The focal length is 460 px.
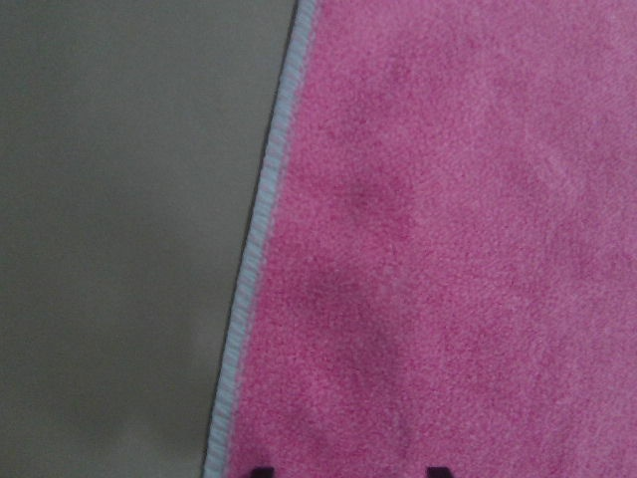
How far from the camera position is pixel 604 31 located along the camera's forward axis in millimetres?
177

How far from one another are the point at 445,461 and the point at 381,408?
0.03m

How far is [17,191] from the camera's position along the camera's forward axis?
0.420ft

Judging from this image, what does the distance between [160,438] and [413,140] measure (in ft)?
0.41

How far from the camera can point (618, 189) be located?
181mm

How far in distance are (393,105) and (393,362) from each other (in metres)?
0.09

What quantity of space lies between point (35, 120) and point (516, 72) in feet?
0.52

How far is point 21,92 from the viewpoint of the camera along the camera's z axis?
12.7cm

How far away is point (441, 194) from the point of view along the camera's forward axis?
159mm

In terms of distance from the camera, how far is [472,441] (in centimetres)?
16.5

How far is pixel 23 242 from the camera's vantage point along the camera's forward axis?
0.423 ft

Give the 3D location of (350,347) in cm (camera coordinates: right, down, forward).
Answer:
(1.1, 3.5, 15.3)

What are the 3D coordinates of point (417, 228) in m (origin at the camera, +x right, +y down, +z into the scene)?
(0.034, -0.004, 0.157)

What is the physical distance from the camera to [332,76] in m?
0.15

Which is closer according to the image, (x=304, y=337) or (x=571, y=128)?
(x=304, y=337)

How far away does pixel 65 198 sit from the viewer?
0.13 meters

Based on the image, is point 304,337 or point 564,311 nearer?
point 304,337

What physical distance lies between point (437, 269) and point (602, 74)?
103 mm

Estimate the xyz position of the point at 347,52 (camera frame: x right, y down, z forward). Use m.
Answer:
(0.010, -0.061, 0.149)

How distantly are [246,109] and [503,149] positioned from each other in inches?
3.63

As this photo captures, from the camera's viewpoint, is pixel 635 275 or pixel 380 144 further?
pixel 635 275
